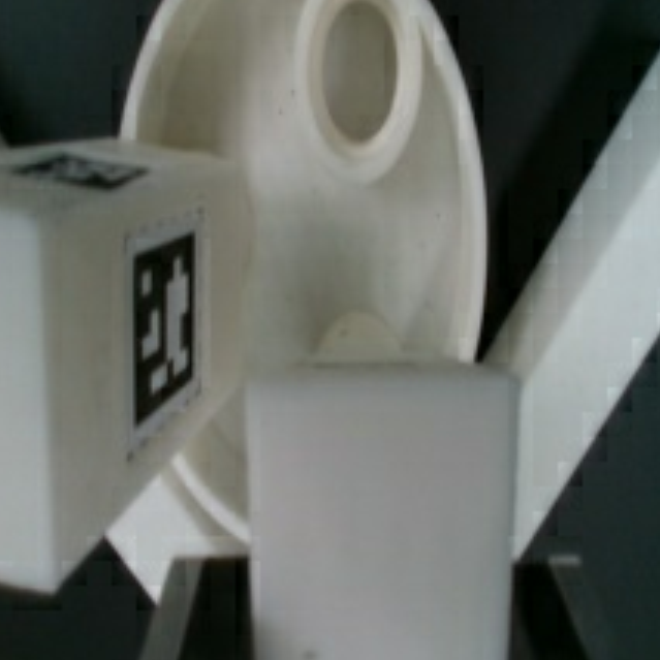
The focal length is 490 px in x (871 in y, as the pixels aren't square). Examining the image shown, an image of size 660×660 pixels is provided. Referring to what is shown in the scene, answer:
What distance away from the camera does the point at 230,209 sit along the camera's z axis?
12.6cm

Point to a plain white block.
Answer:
(376, 503)

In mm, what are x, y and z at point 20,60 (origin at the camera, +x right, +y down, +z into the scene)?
(-96, -47, 154)

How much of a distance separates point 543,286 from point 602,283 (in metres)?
0.019

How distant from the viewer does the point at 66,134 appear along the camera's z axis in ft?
0.515

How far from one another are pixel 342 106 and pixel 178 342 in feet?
0.215

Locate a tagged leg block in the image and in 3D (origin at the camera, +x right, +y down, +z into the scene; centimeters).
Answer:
(97, 364), at (-3.8, 0.3, 8.2)

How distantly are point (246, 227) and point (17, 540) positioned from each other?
82 mm

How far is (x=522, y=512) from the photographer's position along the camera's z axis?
13.4 centimetres

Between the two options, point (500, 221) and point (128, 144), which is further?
point (500, 221)

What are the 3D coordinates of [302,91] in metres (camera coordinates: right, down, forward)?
(-0.008, -0.037, 0.133)

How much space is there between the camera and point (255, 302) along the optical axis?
0.153 metres

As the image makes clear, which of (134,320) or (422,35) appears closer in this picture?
(134,320)

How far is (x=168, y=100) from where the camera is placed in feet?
0.460

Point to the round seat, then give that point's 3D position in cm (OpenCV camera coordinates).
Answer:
[299,255], at (-1.0, -1.3, 15.1)

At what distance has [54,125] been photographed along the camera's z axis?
0.157m

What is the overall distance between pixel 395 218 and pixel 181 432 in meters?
0.072

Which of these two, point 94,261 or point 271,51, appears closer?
point 94,261

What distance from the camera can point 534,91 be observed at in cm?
14.6

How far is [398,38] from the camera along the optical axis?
0.443ft
